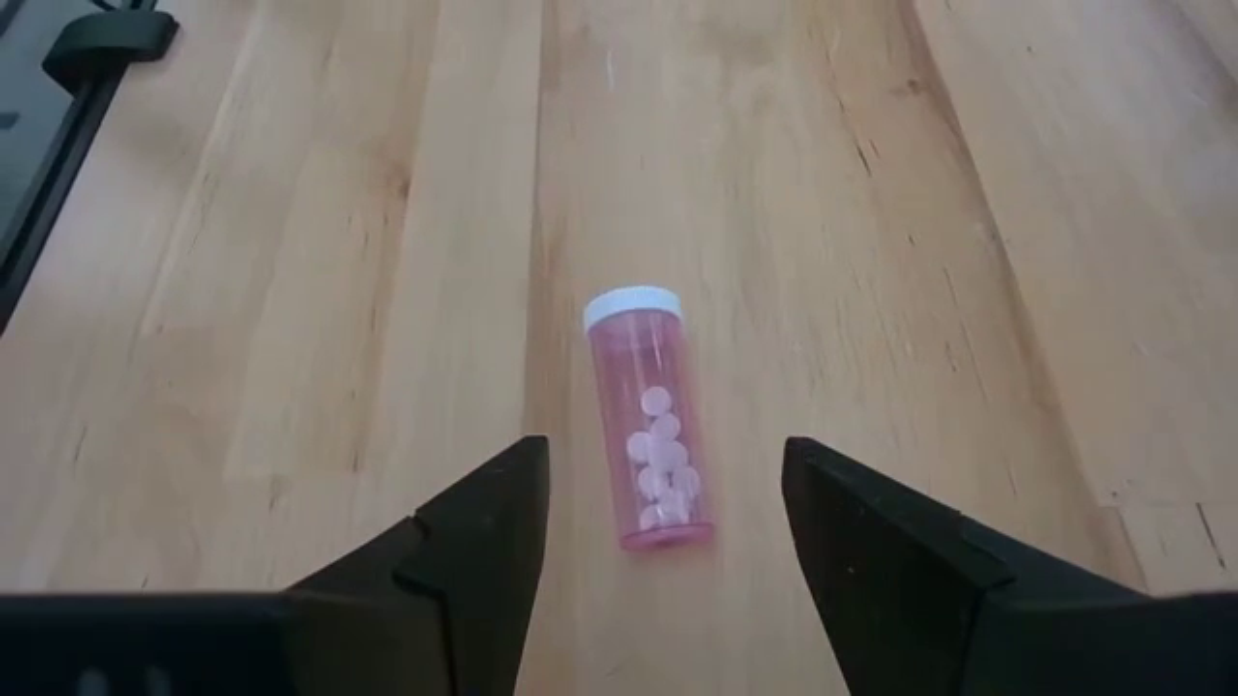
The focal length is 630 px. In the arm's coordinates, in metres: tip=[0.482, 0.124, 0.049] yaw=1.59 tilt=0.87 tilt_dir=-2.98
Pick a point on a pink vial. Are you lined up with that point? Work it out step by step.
Pink vial: at (650, 445)
Going straight down, the gripper lands at: (697, 523)
Gap right in the picture ≈ -0.011 m
Gap up in the picture ≈ 0.020 m
Picture right, in the arm's axes = (cos(yaw), sin(yaw)) = (cos(1.59), sin(1.59)) = (-0.019, 1.000)
Picture up, in the arm's axes = (-sin(yaw), cos(yaw)) = (-1.000, -0.019)
Move = gap right × picture right + gap up × picture up = -0.011 × (-0.019, 1.000) + 0.020 × (-1.000, -0.019) = (-0.020, -0.011) m
Goal = tip + move = (0.482, 0.124) + (-0.020, -0.011) = (0.462, 0.113) m
Distance to move = √((-0.020)² + (-0.011)²) = 0.023 m
Lined up (within 0.02 m)? 0.023 ≥ 0.02, so no
